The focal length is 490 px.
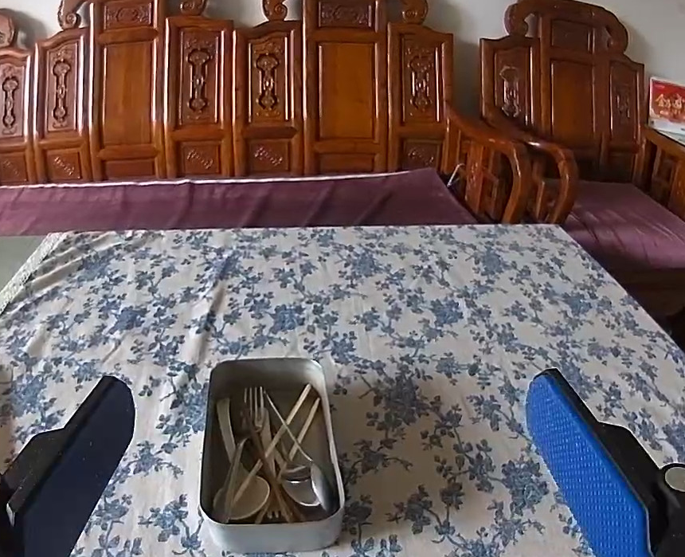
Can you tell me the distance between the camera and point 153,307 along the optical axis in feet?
2.238

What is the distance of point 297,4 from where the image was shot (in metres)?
1.353

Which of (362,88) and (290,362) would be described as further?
(362,88)

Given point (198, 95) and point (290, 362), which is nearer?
point (290, 362)

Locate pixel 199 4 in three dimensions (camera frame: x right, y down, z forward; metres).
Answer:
(-0.446, -0.848, 1.308)

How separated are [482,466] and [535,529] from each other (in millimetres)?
93

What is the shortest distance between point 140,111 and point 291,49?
20.49 inches

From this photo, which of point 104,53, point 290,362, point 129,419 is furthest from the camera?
point 104,53

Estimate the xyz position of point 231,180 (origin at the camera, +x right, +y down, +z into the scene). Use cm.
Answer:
(-33.6, -29.3, 143.3)

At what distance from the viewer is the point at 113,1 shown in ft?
4.137

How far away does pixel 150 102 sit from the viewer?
4.568ft

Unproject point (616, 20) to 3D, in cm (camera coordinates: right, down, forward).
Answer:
(102.5, -92.6, 141.5)

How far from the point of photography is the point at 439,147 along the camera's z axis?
5.026 ft

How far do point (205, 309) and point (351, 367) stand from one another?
235mm

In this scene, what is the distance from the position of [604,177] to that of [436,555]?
161.2cm

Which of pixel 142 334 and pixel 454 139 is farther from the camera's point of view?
pixel 454 139

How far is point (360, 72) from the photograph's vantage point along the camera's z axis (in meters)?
1.432

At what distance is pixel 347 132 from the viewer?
1.488m

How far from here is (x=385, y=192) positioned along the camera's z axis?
138.4 centimetres

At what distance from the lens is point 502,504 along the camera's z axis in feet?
1.406

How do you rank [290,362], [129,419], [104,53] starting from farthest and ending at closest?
1. [104,53]
2. [290,362]
3. [129,419]

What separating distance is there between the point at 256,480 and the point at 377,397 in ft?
0.613

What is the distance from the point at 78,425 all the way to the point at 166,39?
60.81 inches
